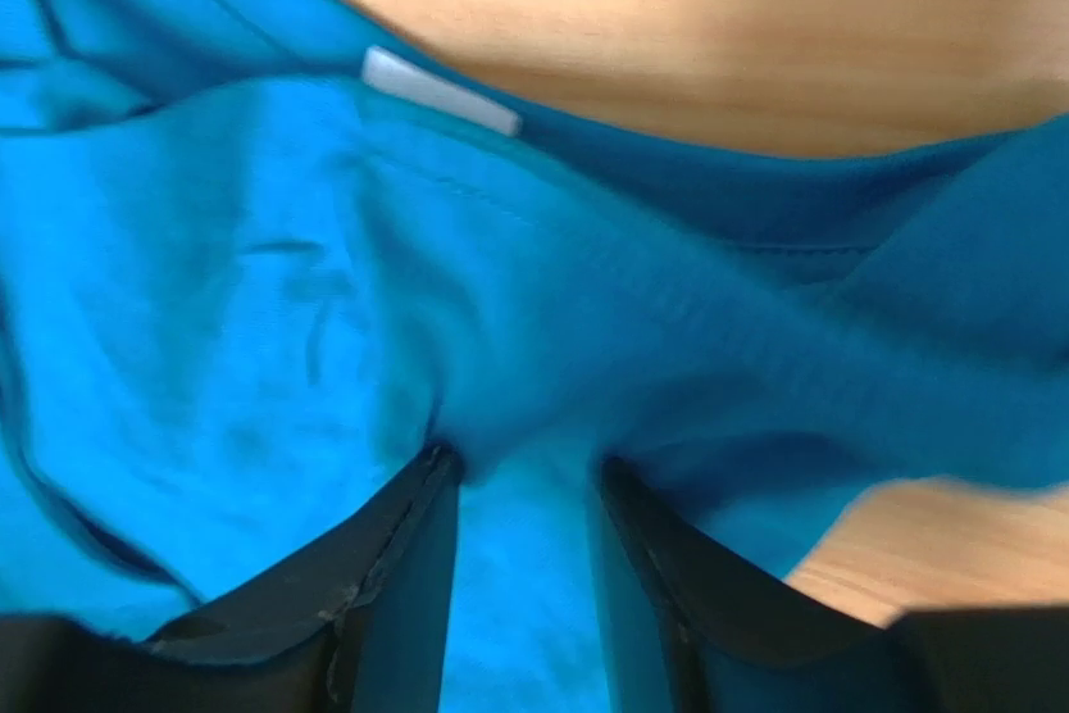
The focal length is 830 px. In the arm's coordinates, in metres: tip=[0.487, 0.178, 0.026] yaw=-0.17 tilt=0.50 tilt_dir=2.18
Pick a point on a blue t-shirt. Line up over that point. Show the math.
Blue t-shirt: pixel (148, 273)
Going straight down, the gripper lands at: (524, 467)
Offset right in the picture: about -0.074 m
Offset up in the picture: about 0.029 m
Picture right, in the arm's axes = (cos(yaw), sin(yaw)) = (cos(-0.17), sin(-0.17)) = (0.986, -0.169)
Picture up, in the arm's axes = (-sin(yaw), cos(yaw)) = (0.169, 0.986)
Move = offset right * picture right + offset up * picture up = -0.074 * (0.986, -0.169) + 0.029 * (0.169, 0.986) = (-0.068, 0.041) m
Goal = tip + move = (0.487, 0.178) + (-0.068, 0.041) = (0.419, 0.219) m
Distance to move = sqrt((-0.068)^2 + 0.041^2) = 0.079 m
Lined up to begin with (within 0.02 m)? 0.079 >= 0.02, so no
